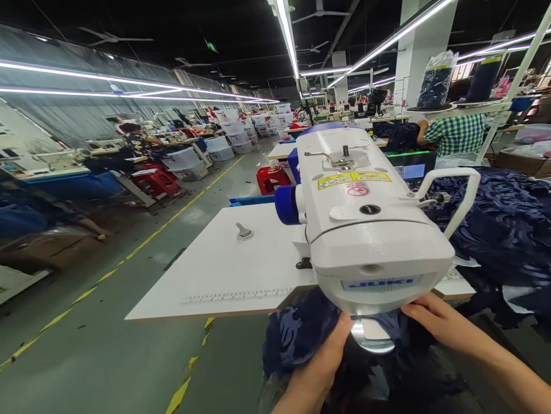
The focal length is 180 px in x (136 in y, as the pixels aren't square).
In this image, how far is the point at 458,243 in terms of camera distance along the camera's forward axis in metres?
0.284

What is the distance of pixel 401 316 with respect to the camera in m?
0.208

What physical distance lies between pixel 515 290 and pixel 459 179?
1.124 ft

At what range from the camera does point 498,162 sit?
1.237m

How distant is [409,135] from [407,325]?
188.3 cm

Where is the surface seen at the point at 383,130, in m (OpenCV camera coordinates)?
(0.979, -0.946, 1.465)

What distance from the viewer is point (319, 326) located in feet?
0.691

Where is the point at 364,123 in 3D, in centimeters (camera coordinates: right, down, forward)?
(99.8, -127.4, 187.3)

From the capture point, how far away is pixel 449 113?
36.5cm

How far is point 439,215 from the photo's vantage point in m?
0.343

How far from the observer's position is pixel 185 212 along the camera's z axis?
10.057 feet

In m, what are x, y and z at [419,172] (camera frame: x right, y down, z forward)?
(0.312, -0.103, 0.327)

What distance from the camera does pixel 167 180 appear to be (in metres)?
4.427

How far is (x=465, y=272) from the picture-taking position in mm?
302
